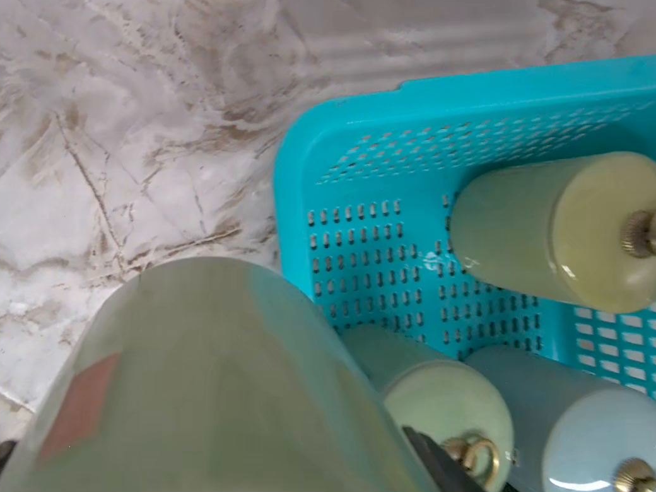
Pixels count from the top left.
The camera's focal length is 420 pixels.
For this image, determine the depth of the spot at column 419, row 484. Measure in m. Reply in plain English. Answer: In camera coordinates, the spot at column 419, row 484 has a depth of 0.085 m.
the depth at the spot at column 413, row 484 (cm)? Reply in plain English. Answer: The spot at column 413, row 484 lies at roughly 8.4 cm from the camera.
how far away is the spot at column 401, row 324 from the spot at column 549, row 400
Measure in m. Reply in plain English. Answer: The spot at column 401, row 324 lies at a distance from the spot at column 549, row 400 of about 0.087 m.
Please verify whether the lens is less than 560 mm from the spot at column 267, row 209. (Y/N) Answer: Y.
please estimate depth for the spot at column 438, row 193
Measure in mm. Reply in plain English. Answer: Measured from the camera, the spot at column 438, row 193 is 328 mm away.
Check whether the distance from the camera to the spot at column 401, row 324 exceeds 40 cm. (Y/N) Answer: N.
